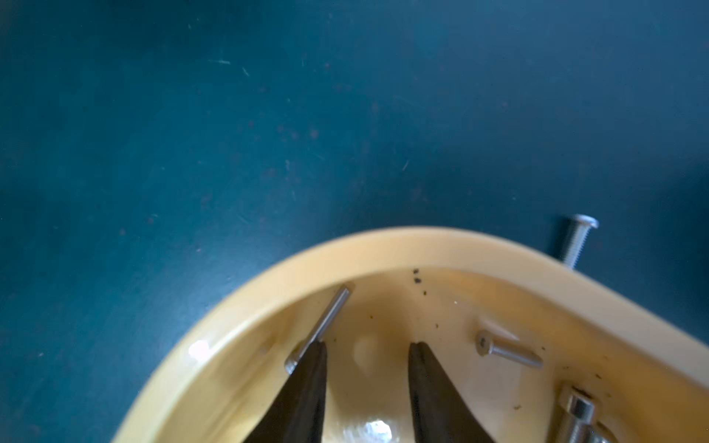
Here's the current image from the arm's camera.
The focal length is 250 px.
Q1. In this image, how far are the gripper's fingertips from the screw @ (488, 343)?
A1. About 0.050 m.

